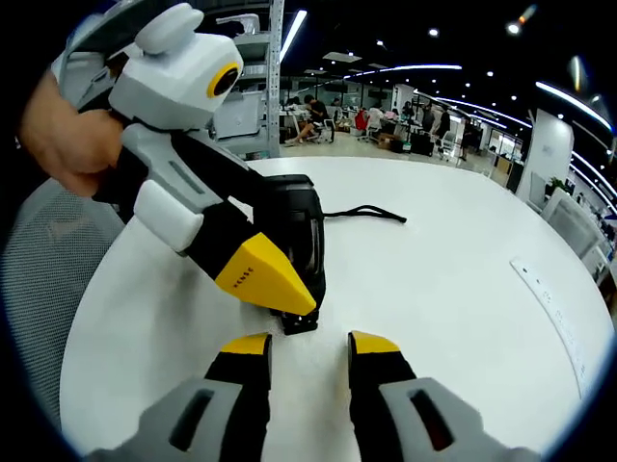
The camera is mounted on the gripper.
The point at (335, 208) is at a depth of 276 mm.
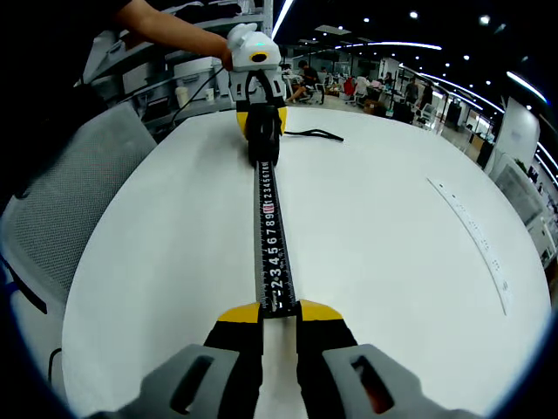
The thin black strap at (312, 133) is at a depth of 352 mm.
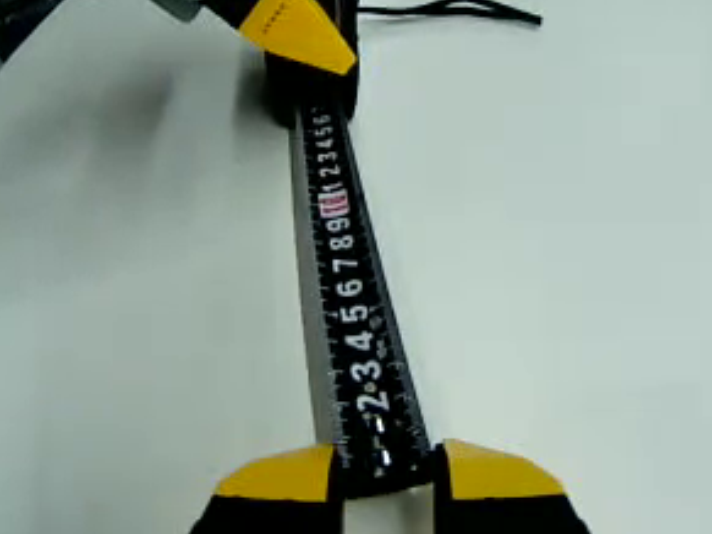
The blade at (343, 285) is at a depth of 160 mm.
